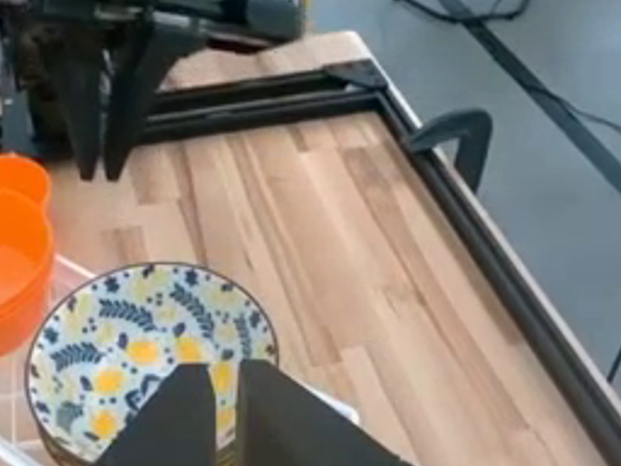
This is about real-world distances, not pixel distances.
**Based on this photo, what's the distance between point (593, 338) and point (530, 149)? Tell me briefly.**
My estimate is 699 mm.

**How much more distant than point (168, 205) is point (593, 338)? Tell me briefly.**
Roughly 1097 mm farther from the camera.

**Need depth of point (544, 13) from the camera. Tell me briefly.**
Estimated at 3020 mm.

**Looking at this photo, what's the depth of point (127, 399)? Tell me briefly.**
About 408 mm.

**Find the distance between point (328, 151) and the camera. Tell me briefly.**
Depth: 881 mm.

